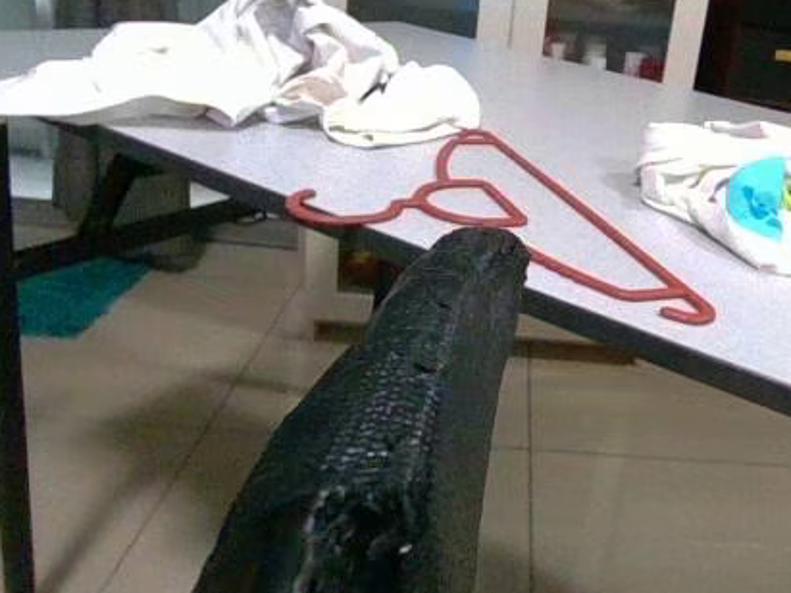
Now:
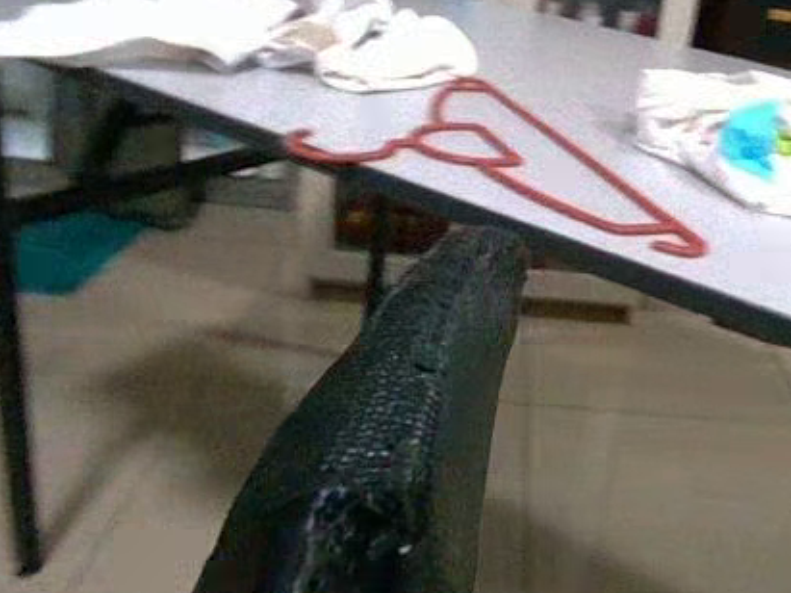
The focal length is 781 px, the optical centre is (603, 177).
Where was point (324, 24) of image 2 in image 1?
[330, 78]
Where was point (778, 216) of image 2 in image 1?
[788, 277]
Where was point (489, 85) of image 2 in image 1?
[495, 138]
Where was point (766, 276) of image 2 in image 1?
[777, 344]
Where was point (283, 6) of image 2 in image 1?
[290, 60]
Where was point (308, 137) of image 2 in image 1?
[312, 198]
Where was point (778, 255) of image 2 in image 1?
[789, 320]
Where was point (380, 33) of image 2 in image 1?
[385, 86]
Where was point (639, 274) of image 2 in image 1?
[646, 343]
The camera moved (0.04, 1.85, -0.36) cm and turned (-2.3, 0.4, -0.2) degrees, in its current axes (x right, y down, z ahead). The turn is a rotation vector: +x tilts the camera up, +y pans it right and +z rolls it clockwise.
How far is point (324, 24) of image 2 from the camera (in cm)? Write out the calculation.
Match in image 1: (330, 78)
Lens distortion: small
With the camera's turn undone = (330, 78) rotated by (2.3, -0.4, 0.2) degrees = (323, 45)
Parallax in y = 45 - 24 = 21 px
Pixels from centre = 45 - 177 = -132 px
Depth = (focal length * move down - pixels from centre * move ahead) / parallax = (781 * 1.85 - (-132) * (-0.36)) / 21 = (1444.85 - 47.52) / 21 = 1397.33 / 21 = 66.5 cm
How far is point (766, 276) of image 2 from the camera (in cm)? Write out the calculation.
Match in image 1: (777, 344)
Lens distortion: small
With the camera's turn undone = (777, 344) rotated by (2.3, -0.4, 0.2) degrees = (769, 312)
Parallax in y = 312 - 276 = 36 px
Pixels from centre = 312 - 177 = 135 px
Depth = (focal length * move down - pixels from centre * move ahead) / parallax = (781 * 1.85 - 135 * (-0.36)) / 36 = (1444.85 - (-48.6)) / 36 = 1493.45 / 36 = 41.5 cm
